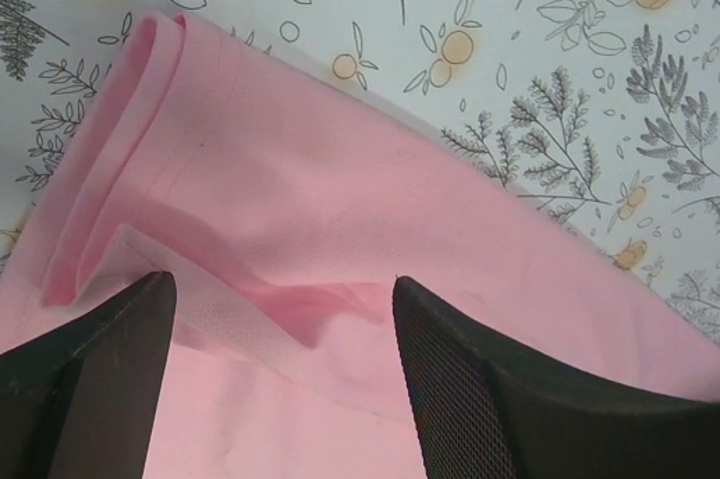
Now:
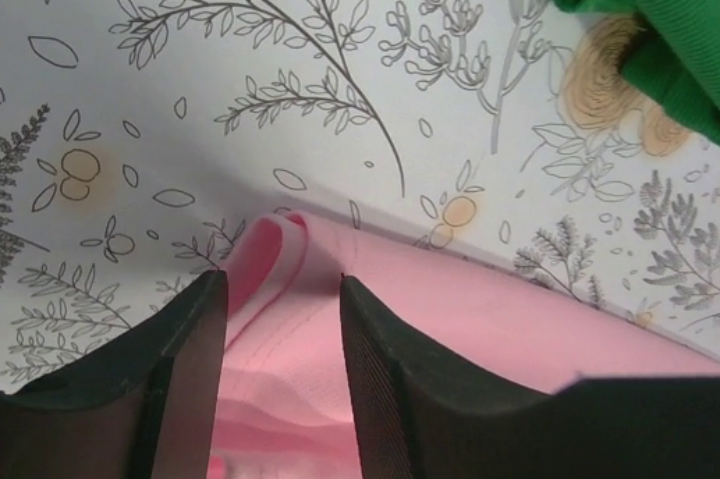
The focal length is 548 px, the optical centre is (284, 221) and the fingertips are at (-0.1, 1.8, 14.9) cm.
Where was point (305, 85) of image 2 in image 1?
out of view
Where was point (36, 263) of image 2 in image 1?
[57, 58]
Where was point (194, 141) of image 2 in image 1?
out of view
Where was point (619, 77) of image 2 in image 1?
out of view
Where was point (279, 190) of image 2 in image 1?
[286, 2]
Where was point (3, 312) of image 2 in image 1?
[24, 109]
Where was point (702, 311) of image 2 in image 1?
[694, 192]
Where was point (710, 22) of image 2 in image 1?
out of view
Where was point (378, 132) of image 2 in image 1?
out of view
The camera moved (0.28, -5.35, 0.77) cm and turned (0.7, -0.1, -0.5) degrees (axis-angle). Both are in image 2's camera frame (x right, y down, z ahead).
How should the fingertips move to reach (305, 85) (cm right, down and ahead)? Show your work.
In image 1: out of view, so can't triangulate
Estimated depth ≈ 14.0 cm
Right of the camera = (x - centre x) × depth / focal length = (305 - 284) × 14.0 / 548 = 0.5 cm
Down from the camera = (y - centre y) × depth / focal length = (85 - 221) × 14.0 / 548 = -3.5 cm
From the fingertips = (right, down, depth) - fingertips = (0.5, -3.5, 14.0) - (-0.1, 1.8, 14.9) = (0.6, -5.3, -0.9) cm
Between the fingers? no
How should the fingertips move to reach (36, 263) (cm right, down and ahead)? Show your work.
In image 1: (57, 58)
Lens distortion: small
Without the rotation = (57, 58) rotated by (-0.7, 0.1, 0.5) degrees = (60, 63)
Shift in y = 63 - 263 = -200 px
Pixels from centre = 63 - 221 = -158 px
Depth = (focal length × move down - pixels from centre × move ahead) / shift = (548 × (-5.35) - (-158) × 0.77) / (-200) = (-2931.8 - (-121.66)) / (-200) = -2810.14 / (-200) = 14.1 cm
Right of the camera = (x - centre x) × depth / focal length = (36 - 284) × 14.1 / 548 = -6.4 cm
Down from the camera = (y - centre y) × depth / focal length = (263 - 221) × 14.1 / 548 = 1.1 cm
From the fingertips = (right, down, depth) - fingertips = (-6.4, 1.1, 14.1) - (-0.1, 1.8, 14.9) = (-6.3, -0.7, -0.8) cm
Between the fingers? no
